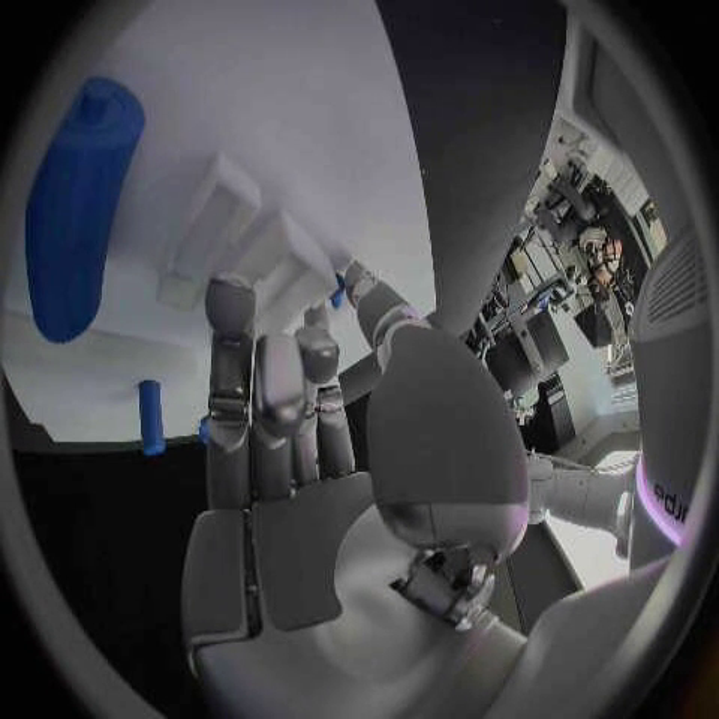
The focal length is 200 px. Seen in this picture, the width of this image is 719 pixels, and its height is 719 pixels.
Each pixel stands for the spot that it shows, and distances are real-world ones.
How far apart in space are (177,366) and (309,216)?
5.20 inches

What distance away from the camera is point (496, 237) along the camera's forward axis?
17.5 cm

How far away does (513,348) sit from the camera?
95.0cm

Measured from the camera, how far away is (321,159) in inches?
2.55

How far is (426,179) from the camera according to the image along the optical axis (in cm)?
9.2

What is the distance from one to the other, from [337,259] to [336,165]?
0.051 m

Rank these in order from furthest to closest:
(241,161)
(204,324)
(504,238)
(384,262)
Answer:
1. (504,238)
2. (384,262)
3. (204,324)
4. (241,161)

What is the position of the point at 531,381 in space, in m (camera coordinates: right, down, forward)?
(1.020, 0.103, 0.903)

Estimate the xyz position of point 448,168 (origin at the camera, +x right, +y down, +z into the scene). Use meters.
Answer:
(0.054, -0.088, 0.089)

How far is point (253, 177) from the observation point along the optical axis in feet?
0.194

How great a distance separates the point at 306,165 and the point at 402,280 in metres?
0.123

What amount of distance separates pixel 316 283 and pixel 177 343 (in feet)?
0.326

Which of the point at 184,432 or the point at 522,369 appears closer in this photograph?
the point at 184,432

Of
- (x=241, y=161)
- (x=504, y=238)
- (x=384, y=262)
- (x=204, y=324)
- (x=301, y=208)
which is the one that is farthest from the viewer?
(x=504, y=238)

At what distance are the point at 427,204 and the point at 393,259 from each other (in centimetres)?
4.1

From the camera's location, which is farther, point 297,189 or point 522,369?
point 522,369

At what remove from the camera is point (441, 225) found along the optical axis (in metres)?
0.131

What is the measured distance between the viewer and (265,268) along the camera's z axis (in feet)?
0.242

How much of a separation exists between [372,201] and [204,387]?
19.0 cm

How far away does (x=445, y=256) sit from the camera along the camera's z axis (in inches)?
6.68

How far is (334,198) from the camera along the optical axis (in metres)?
0.083

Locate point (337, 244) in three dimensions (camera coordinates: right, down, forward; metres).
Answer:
(-0.009, -0.052, 0.108)
